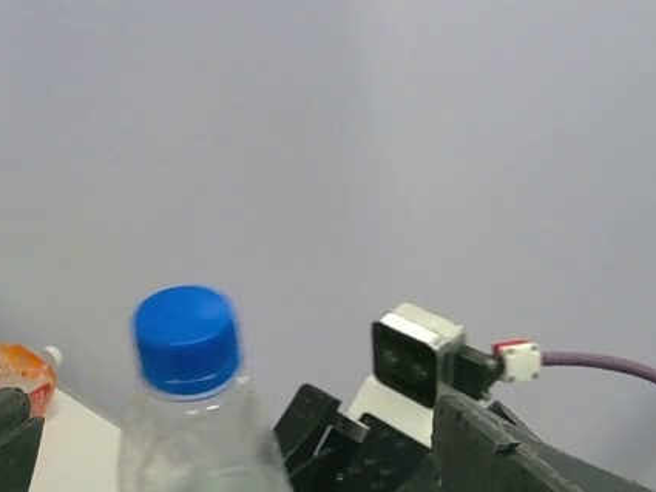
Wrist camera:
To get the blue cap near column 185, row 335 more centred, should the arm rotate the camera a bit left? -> yes
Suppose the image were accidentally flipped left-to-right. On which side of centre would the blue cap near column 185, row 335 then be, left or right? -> right
